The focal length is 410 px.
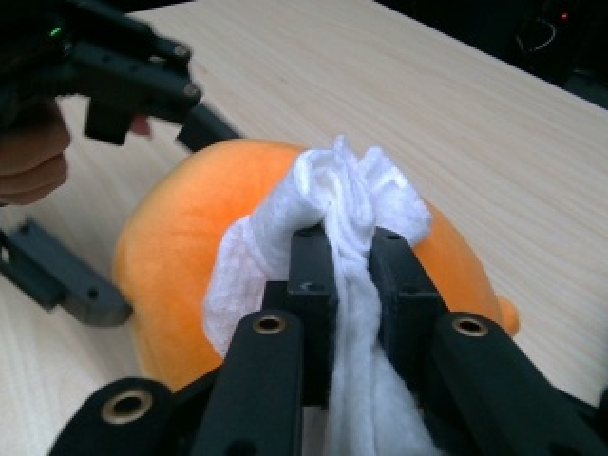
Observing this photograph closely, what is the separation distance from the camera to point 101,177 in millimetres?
299

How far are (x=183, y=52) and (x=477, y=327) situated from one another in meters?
0.17

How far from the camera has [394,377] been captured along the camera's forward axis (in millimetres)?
75

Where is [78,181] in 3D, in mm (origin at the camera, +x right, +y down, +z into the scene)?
(-162, -33, 295)

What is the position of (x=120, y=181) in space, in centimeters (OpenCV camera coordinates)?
(-13.3, -3.4, 29.9)

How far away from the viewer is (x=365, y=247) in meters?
0.10

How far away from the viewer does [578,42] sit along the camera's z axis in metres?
1.41

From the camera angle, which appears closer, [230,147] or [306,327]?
[306,327]

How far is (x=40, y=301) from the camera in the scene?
0.12 metres

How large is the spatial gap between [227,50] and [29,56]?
0.34m

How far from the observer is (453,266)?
0.12 m

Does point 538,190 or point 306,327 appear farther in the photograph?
point 538,190

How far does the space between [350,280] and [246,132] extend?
11.24 inches

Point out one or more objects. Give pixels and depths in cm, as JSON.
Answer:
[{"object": "crumpled white wipe", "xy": [339, 190], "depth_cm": 10.3}, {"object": "ball", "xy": [177, 257], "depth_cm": 11.2}]

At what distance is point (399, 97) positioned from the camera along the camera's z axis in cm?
41.5

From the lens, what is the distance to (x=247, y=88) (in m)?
0.40

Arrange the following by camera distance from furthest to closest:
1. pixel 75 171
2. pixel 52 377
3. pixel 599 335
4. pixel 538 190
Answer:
1. pixel 538 190
2. pixel 75 171
3. pixel 599 335
4. pixel 52 377

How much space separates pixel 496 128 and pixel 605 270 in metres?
0.17
